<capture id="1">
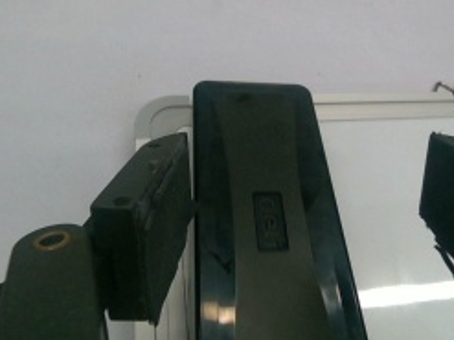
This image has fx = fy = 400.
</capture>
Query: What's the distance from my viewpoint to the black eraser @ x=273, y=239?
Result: About 12.8 centimetres
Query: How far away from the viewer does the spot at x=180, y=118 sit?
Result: About 18.5 centimetres
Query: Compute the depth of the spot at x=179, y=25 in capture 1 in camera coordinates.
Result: About 24.1 centimetres
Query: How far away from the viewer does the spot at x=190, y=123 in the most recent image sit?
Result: About 18.5 centimetres
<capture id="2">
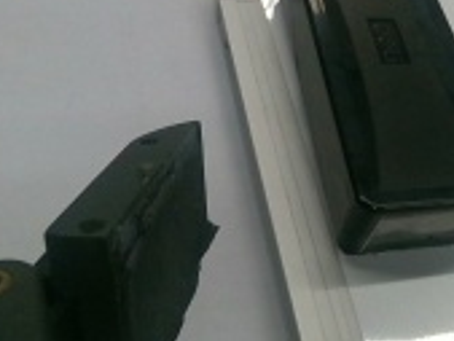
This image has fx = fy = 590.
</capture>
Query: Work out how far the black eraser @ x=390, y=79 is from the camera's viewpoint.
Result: About 17.2 centimetres
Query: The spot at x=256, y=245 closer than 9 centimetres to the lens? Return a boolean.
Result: False
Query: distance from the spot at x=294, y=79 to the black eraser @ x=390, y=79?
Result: About 4.6 centimetres
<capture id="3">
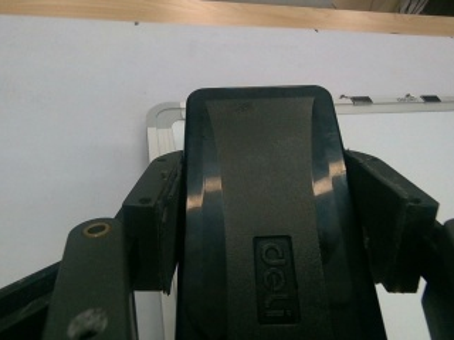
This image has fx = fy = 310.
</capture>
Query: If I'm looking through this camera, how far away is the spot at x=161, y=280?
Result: About 7.2 centimetres
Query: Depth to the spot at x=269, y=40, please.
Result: About 32.6 centimetres
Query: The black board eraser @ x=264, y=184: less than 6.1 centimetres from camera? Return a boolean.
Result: False
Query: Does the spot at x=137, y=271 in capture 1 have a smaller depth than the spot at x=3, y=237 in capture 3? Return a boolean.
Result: True
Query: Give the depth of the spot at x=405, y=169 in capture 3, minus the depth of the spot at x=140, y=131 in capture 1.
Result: 4.7 centimetres
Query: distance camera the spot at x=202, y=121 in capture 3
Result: About 10.0 centimetres
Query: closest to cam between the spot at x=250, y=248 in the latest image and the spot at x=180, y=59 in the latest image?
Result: The spot at x=250, y=248 in the latest image
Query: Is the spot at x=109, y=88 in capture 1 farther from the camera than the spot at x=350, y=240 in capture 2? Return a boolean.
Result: True
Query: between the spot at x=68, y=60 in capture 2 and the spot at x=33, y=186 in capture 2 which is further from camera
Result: The spot at x=68, y=60 in capture 2
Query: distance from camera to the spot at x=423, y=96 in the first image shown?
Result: About 20.5 centimetres
